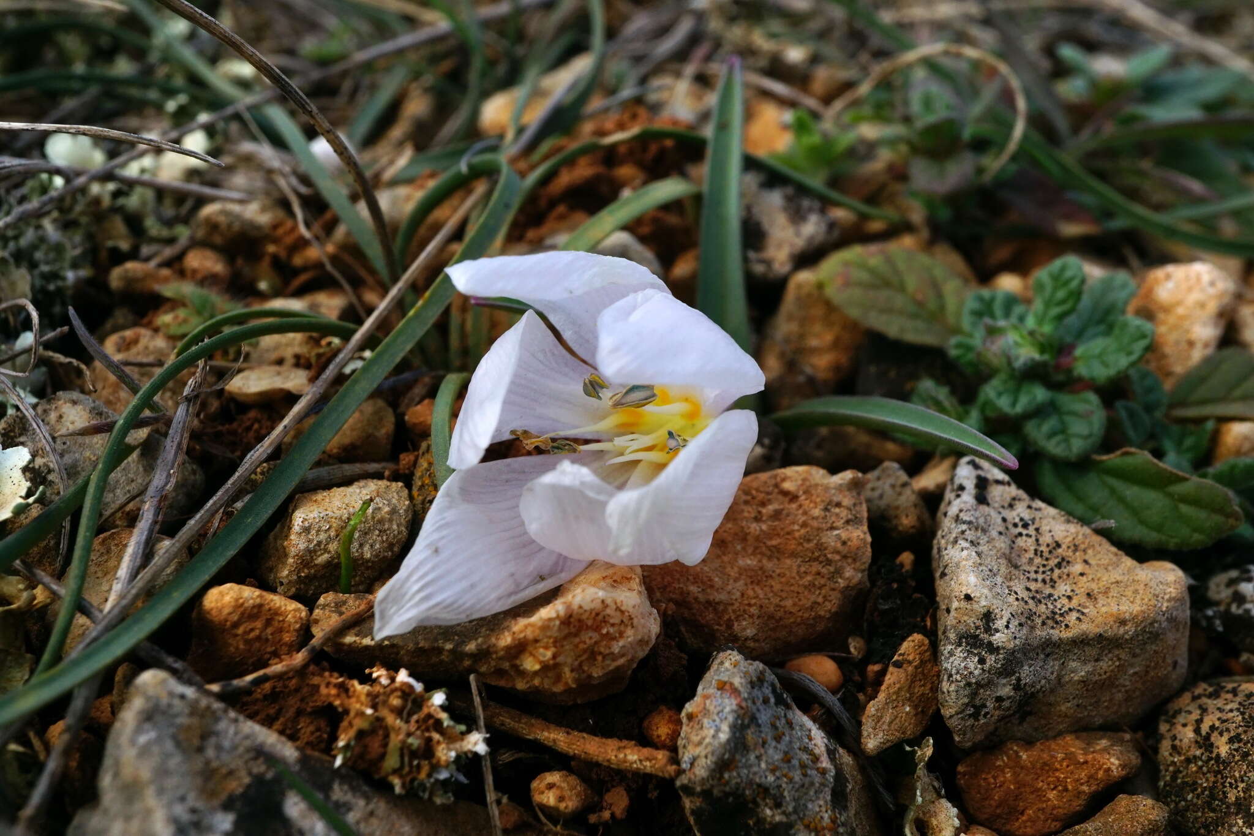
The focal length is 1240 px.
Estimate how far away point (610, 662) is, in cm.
10.8
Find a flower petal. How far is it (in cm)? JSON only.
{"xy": [559, 287], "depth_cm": 11.1}
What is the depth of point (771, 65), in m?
0.201
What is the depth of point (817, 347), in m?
0.158
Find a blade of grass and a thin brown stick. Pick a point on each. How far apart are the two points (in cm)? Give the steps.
Blade of grass: at (725, 216), depth ≈ 14.9 cm
Thin brown stick: at (575, 741), depth ≈ 11.0 cm
Offset across the image ≈ 5.6 cm
Depth offset = 14.9 - 11.0 = 3.9 cm
Straight-line distance = √(offset across the image² + depth offset²) = √(5.6² + 3.9²) = 6.8 cm
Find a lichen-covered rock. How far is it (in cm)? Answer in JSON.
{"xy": [521, 639], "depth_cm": 10.8}
